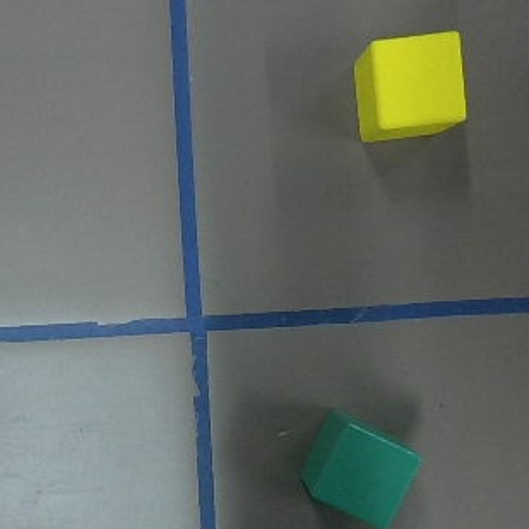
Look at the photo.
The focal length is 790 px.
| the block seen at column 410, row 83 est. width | 5.9 centimeters. |
